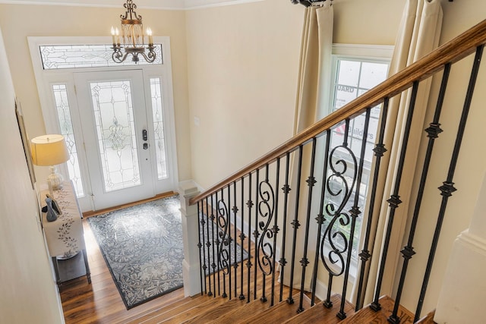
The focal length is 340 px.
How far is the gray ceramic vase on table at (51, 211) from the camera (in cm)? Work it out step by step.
Opposite edges: (46, 197), (52, 221)
Actual size ≈ 27.4 cm
Size in the image = √((52 - 46)² + (221 - 197)²) = 25 px
Depth = focal length · actual size / size in the image = 340 · 27.4 / 25 = 372.6 cm
